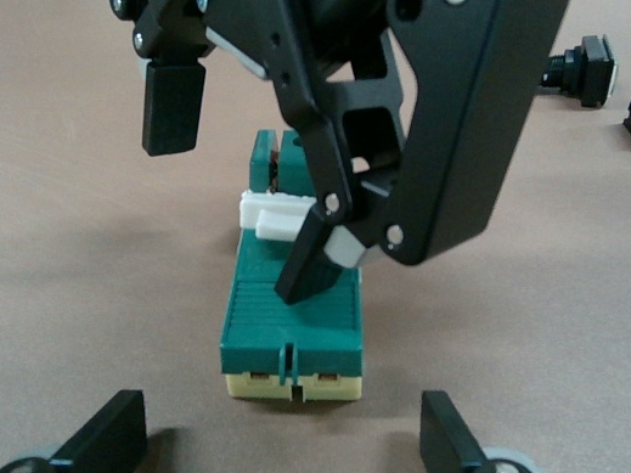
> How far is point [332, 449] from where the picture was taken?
14.5 cm or so.
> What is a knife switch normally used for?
It is used to connect or disconnect an electrical circuit by hand.
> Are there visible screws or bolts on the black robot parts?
Yes, there are.
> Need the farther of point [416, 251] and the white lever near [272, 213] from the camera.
The white lever near [272, 213] is deeper.
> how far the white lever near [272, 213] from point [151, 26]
Approximately 7.3 cm.
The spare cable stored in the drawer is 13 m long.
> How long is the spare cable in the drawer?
The spare cable in the drawer is 13 m long.
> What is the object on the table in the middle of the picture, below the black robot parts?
It is a knife switch with a green cover, a cream base and a white handle.
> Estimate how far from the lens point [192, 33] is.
15.8 cm or so.
